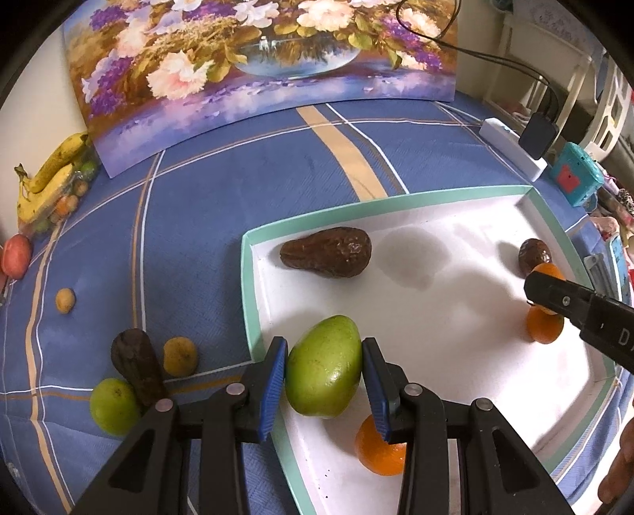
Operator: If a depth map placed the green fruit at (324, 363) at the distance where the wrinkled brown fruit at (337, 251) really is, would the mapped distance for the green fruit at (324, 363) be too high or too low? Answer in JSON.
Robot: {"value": "too high"}
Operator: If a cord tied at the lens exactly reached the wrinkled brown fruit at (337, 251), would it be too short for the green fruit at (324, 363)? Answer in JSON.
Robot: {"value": "no"}
